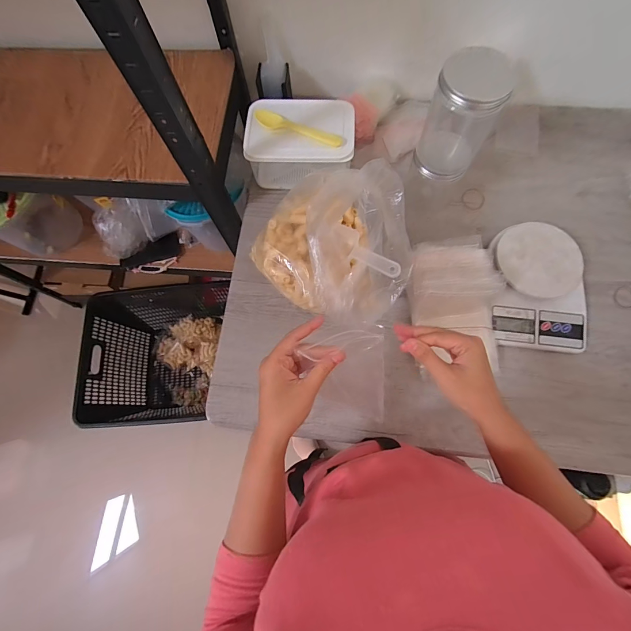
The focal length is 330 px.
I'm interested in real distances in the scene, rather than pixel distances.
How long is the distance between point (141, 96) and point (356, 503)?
51.4cm

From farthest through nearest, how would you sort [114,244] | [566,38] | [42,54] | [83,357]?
[83,357] → [114,244] → [42,54] → [566,38]

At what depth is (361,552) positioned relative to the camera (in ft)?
0.77

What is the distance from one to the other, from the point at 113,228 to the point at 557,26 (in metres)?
1.06

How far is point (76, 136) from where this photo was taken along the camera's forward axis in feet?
2.00

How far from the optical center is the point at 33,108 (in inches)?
24.95

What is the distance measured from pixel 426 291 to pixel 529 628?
37.5cm

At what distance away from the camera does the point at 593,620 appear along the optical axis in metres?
0.17

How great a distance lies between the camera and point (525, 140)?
64.9cm

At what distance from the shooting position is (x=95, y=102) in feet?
2.07

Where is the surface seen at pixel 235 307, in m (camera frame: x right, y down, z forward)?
(-0.143, -0.015, 0.585)

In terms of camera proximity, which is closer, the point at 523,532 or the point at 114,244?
the point at 523,532

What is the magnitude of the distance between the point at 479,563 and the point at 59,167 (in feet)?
2.65

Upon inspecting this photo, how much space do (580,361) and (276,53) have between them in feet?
2.54

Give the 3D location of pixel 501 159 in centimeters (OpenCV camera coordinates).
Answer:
(36.4, -30.6, 64.2)

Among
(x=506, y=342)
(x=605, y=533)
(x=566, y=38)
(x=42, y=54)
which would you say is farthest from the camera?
(x=42, y=54)

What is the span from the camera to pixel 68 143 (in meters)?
0.61

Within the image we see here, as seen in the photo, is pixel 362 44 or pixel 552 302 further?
pixel 362 44

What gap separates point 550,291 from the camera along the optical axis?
1.753 feet

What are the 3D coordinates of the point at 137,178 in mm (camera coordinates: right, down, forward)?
(-307, -238, 567)

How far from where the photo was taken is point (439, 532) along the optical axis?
0.24 meters

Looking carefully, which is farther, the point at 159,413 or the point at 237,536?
the point at 159,413

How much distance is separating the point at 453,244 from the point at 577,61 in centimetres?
46.7
